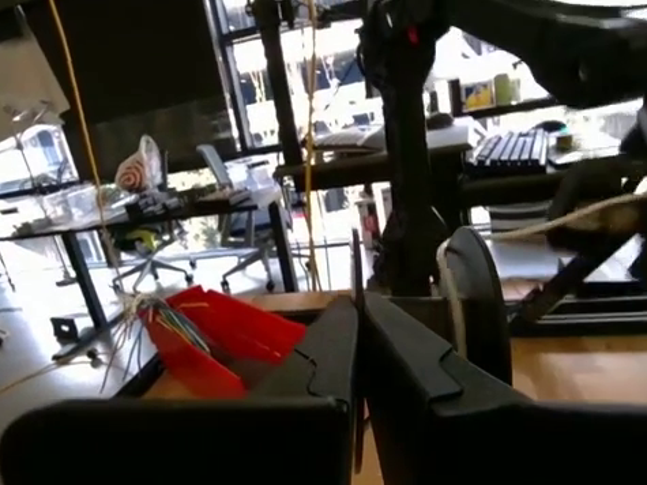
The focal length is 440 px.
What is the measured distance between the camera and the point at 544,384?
0.492 metres

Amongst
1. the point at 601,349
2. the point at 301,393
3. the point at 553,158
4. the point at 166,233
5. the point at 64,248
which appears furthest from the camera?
the point at 166,233

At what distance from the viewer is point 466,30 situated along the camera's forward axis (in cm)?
40.6

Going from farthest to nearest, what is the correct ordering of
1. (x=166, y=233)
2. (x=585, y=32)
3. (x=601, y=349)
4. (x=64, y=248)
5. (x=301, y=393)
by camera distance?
(x=166, y=233)
(x=64, y=248)
(x=601, y=349)
(x=585, y=32)
(x=301, y=393)

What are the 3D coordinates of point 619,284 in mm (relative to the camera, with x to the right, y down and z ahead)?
(418, 59, 631)

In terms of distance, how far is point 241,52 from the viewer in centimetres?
305.8

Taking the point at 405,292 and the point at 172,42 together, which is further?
the point at 172,42

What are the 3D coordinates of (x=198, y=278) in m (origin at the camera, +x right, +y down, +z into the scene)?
(-0.987, 0.284, 3.426)

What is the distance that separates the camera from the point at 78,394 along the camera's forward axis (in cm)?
239.1

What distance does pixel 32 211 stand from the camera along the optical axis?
2.591m

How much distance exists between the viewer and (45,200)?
2598mm

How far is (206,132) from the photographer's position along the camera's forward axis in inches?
129.40

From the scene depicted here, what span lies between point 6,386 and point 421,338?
3.280 meters

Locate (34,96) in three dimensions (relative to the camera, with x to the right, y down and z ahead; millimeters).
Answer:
(-2268, -1149, 3355)

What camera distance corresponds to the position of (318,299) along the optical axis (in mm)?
814

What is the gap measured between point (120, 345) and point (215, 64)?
2.029m

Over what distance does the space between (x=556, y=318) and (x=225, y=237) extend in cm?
293.0

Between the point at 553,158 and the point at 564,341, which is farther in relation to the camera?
the point at 553,158

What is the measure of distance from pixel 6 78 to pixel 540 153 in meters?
3.952

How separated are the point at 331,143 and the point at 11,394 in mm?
2553

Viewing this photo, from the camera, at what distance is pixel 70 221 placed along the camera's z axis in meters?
2.570

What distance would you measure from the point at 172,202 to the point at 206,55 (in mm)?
1288
